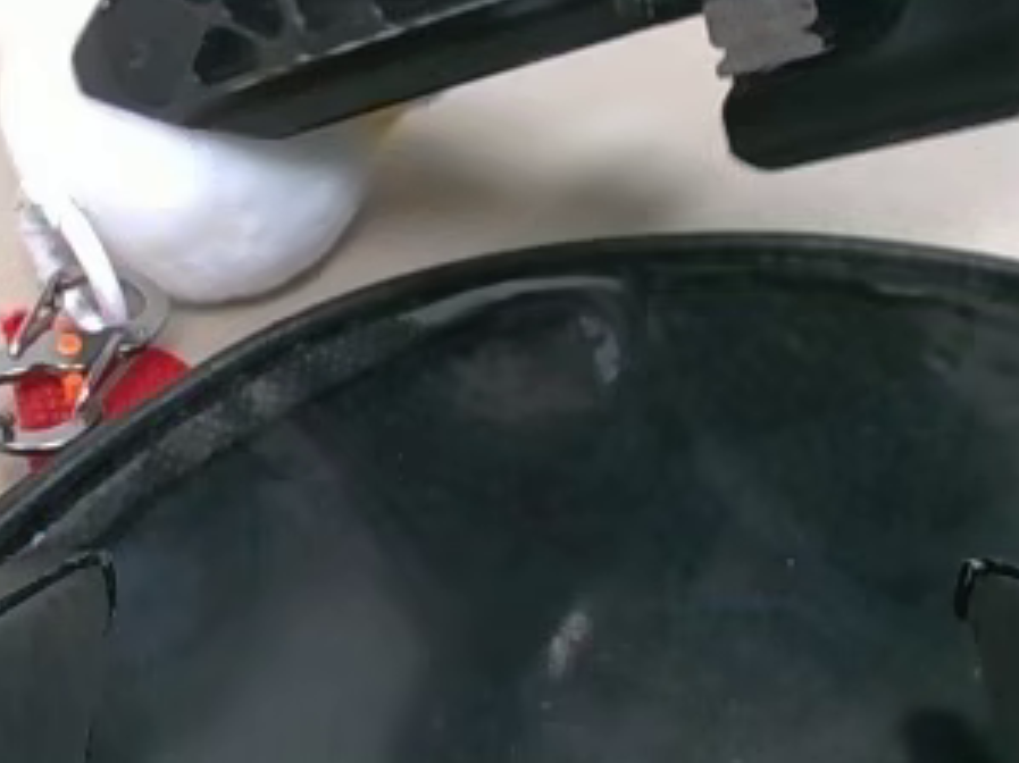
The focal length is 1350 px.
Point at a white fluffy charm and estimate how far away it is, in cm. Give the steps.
Location: (219, 216)
Endpoints: (9, 145), (348, 224)
Apparent span = √((348 - 9)² + (224 - 145)²) = 348 px
Real span ≈ 3.7 cm
Distance from the camera = focal length × real span / apparent span = 1350 × 3.7 / 348 = 14.4 cm
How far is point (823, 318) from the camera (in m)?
0.134
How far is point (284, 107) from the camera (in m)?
0.135
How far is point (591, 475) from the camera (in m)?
0.126
